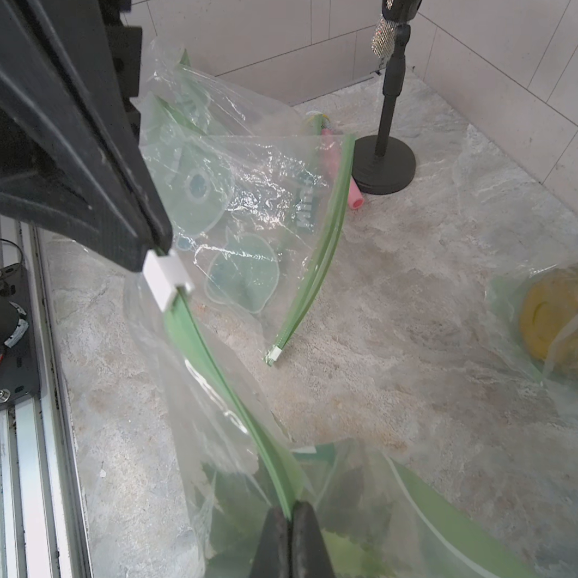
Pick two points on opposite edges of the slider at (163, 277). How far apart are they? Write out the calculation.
Real size ≈ 1.2 cm
Endpoints: (148, 285), (184, 267)
Size in the image = √((184 - 148)² + (285 - 267)²) = 40 px
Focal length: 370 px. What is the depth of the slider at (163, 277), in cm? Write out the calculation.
Depth = focal length · real size / size in the image = 370 · 1.2 / 40 = 11.1 cm
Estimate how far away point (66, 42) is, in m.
0.100
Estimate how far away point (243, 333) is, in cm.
46.3
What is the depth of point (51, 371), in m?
0.460
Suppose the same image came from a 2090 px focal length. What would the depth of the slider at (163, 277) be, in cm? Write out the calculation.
Depth = focal length · real size / size in the image = 2090 · 1.2 / 40 = 62.7 cm
